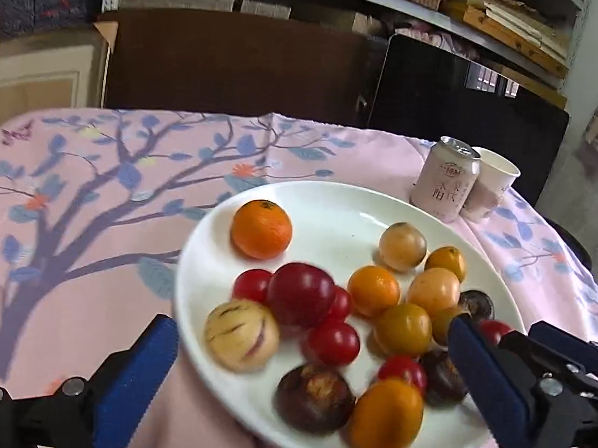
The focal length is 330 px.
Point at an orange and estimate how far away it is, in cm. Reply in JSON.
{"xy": [262, 230], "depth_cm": 23.2}
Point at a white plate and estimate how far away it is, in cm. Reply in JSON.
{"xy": [339, 223], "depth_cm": 30.7}
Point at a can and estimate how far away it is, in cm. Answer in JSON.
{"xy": [452, 167], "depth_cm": 33.9}
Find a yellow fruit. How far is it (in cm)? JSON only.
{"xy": [449, 256], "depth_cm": 25.1}
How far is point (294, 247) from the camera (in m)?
0.27
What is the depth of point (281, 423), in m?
0.14
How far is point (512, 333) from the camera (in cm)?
15.0
